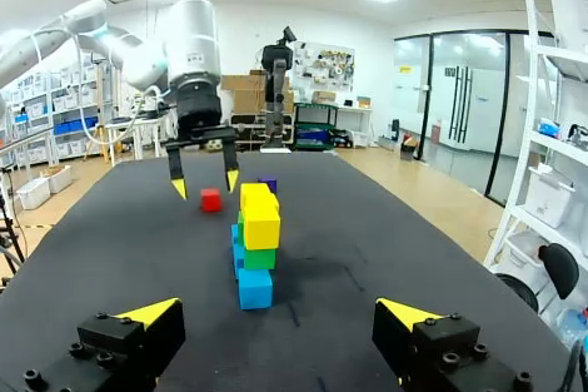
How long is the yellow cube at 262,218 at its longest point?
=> ~4.8 cm.
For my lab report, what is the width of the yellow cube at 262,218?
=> ~3.0 cm.
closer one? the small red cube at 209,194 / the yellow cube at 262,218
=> The yellow cube.
